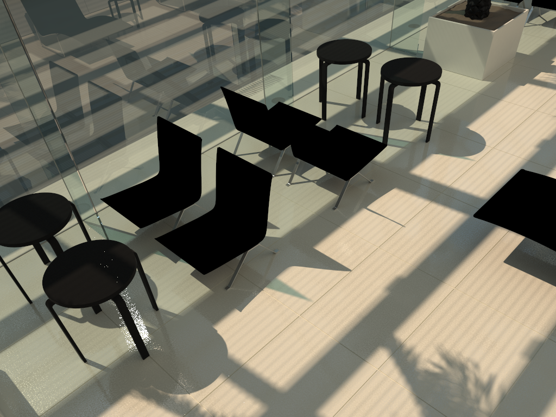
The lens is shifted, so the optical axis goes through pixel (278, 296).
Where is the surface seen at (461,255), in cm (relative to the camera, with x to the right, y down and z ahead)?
(173, -39, 445)

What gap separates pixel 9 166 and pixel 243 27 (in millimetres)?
3006

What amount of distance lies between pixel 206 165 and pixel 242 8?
175 cm

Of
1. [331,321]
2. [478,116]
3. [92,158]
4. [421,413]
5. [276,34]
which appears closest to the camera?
[421,413]

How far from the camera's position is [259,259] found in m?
4.58

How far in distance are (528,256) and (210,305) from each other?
2.97 metres

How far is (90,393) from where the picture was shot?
12.1 feet

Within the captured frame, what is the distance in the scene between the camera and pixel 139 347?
3757 millimetres

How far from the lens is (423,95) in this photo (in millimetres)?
5861

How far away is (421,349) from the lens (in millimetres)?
3784

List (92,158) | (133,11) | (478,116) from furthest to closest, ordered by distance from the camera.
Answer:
(478,116), (92,158), (133,11)

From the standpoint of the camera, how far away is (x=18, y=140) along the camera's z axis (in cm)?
426

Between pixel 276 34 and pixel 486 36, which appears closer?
pixel 276 34

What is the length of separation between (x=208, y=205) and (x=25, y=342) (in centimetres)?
228

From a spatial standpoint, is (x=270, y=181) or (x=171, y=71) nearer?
(x=270, y=181)

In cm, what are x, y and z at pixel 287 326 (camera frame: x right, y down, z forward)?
(8, 26, 403)

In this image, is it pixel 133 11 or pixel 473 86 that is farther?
pixel 473 86

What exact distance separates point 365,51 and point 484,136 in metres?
1.78

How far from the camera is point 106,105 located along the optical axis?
4695 millimetres

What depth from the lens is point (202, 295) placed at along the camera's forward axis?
4317 millimetres

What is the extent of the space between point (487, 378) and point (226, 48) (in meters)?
4.46

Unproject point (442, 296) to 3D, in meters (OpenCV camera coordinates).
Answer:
(1.44, 0.00, 4.14)

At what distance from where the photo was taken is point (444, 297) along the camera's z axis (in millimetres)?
4126
